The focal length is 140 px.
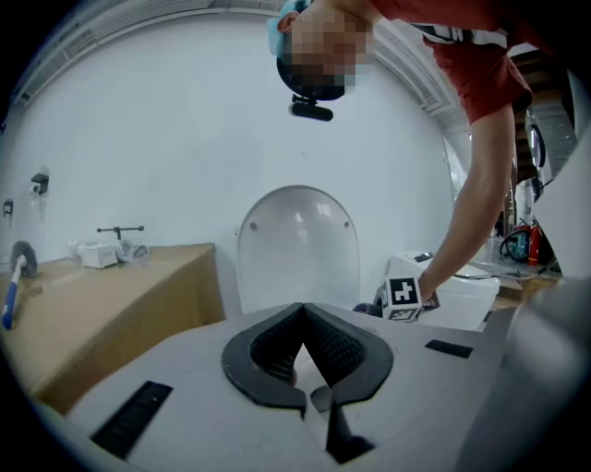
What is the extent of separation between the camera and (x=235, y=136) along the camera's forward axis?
489mm

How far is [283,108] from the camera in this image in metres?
0.552

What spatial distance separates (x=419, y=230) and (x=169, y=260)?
1.656 meters

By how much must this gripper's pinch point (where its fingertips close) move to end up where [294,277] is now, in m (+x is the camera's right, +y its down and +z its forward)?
(-0.020, 0.062, 0.255)

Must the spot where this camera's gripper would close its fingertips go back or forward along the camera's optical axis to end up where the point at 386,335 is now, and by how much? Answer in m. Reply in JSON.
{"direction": "back", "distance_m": 0.054}

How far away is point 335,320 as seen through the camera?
0.077 m

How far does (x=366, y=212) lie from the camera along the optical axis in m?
0.762

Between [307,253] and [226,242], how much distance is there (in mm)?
325

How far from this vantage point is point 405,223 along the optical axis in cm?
94.6

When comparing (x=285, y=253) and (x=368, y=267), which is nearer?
(x=285, y=253)

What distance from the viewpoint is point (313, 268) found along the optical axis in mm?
388

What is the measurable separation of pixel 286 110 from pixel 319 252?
70.7 cm

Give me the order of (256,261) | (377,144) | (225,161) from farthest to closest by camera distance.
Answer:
(377,144), (225,161), (256,261)

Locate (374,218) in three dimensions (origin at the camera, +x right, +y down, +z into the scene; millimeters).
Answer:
(467, -95, 791)

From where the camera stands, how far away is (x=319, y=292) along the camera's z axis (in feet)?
1.287

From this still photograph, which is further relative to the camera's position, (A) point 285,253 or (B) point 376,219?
(B) point 376,219

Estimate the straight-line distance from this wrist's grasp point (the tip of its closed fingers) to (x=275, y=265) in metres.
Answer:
0.246

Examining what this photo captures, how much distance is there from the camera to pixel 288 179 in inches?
22.98

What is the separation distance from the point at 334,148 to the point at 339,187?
8.65 inches

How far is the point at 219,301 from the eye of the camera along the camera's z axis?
1.488ft

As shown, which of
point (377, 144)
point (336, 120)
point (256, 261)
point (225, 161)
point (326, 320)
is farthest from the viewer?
point (377, 144)

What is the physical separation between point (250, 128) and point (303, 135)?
0.252 m

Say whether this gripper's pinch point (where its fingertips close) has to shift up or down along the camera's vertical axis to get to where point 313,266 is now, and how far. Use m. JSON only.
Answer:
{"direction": "down", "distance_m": 0.040}

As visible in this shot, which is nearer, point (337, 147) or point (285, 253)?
point (285, 253)

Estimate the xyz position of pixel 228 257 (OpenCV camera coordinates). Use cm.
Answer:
(-27.4, 9.2, 50.8)

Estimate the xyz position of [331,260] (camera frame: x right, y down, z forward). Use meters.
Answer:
(0.098, 0.079, 0.408)

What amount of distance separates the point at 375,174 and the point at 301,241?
75.6 cm
